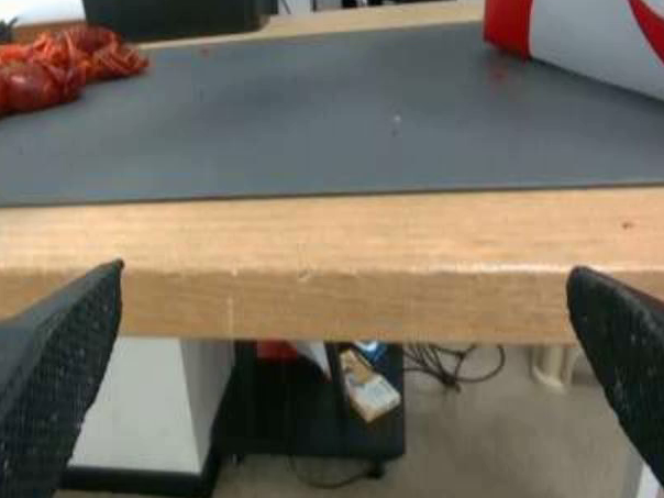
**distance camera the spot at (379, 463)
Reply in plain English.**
It's 114.6 centimetres away.

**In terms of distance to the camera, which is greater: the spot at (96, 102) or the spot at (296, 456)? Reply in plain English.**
I'd go with the spot at (296, 456).

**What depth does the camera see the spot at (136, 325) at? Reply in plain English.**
Maybe 19.5 centimetres.

